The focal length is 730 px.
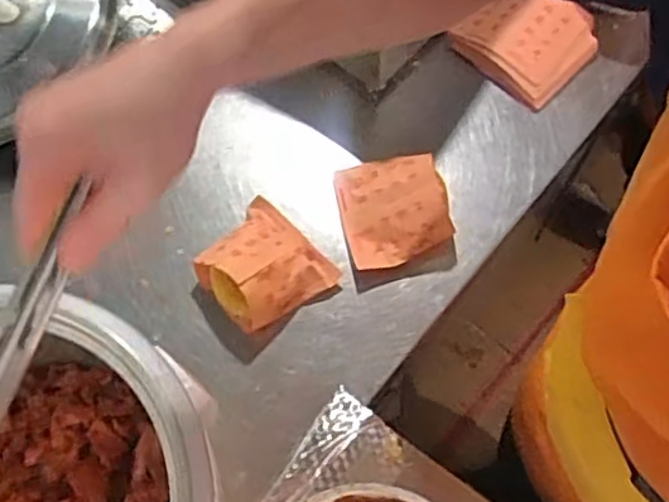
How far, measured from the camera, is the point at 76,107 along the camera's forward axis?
363 millimetres

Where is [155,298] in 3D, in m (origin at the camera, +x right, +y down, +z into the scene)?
(-0.193, 0.051, 0.788)

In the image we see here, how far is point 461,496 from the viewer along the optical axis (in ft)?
2.333

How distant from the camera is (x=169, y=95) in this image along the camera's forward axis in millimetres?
376

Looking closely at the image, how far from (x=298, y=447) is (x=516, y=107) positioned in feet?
1.546

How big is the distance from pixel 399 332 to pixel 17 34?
21.34 inches

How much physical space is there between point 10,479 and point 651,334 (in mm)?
519

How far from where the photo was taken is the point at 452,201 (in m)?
0.824

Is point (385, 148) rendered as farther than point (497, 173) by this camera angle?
Yes

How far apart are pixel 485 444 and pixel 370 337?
0.786 meters

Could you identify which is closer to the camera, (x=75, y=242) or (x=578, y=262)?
(x=75, y=242)

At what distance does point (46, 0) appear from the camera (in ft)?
2.812

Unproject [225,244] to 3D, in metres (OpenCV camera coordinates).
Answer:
(-0.115, -0.007, 0.768)

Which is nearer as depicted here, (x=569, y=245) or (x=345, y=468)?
(x=345, y=468)

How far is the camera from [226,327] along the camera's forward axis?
77.7 centimetres

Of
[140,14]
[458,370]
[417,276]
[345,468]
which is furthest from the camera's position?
[458,370]

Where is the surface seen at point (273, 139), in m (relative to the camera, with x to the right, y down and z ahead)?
(-0.072, -0.132, 0.857)

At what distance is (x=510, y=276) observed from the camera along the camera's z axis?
60.26 inches

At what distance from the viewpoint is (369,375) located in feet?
2.451

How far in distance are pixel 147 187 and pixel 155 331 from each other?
41.3 centimetres

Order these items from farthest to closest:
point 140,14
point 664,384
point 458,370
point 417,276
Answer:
point 458,370 → point 140,14 → point 417,276 → point 664,384

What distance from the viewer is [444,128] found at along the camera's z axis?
0.983 meters

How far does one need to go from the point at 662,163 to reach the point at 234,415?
50.9 cm
